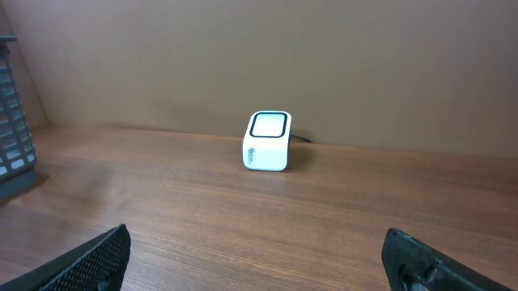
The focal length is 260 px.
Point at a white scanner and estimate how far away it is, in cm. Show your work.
Location: (267, 136)
Edges: (244, 138), (289, 142)
Apparent size = √((289 - 244)² + (142 - 138)²) = 45 px
Actual size ≈ 9.0 cm
Depth = focal length × actual size / apparent size = 260 × 9.0 / 45 = 52.0 cm
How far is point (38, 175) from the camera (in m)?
0.572
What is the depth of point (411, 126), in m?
0.554
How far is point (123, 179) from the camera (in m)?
0.535
